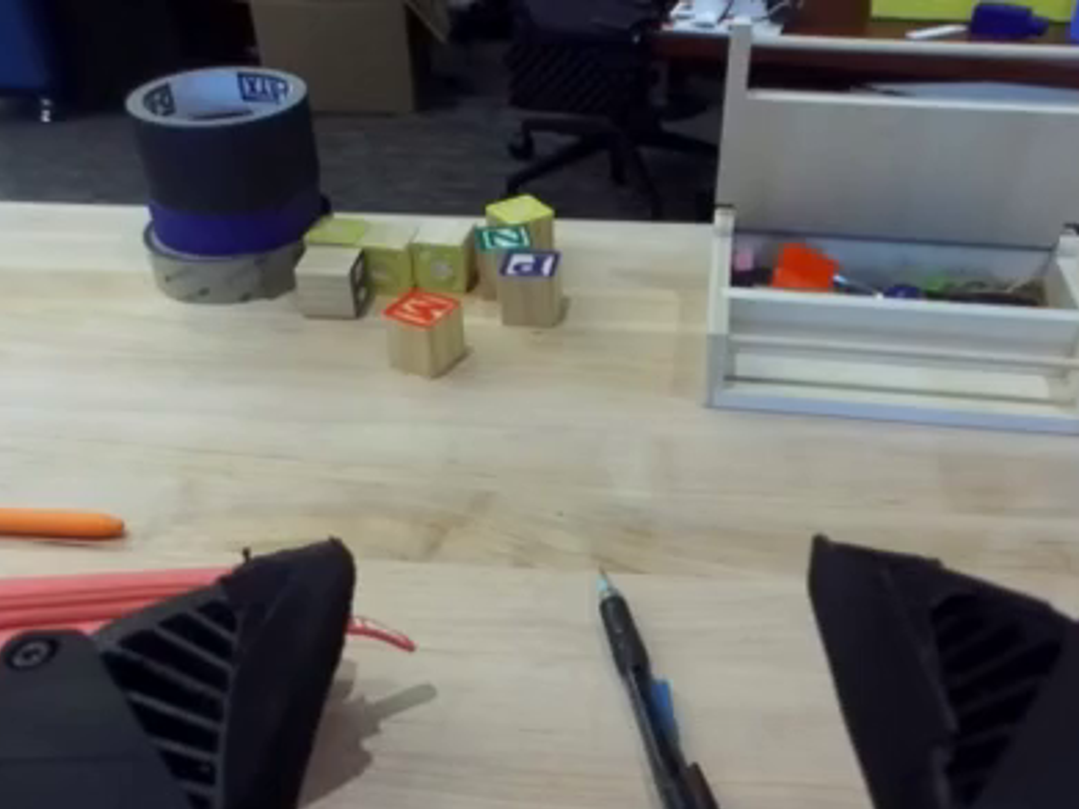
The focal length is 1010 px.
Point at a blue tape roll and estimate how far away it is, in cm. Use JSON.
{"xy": [252, 233], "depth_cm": 54.4}
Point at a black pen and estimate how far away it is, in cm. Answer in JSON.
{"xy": [688, 802], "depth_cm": 31.3}
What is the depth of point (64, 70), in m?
3.092
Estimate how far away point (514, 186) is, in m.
2.578
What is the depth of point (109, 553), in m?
0.410
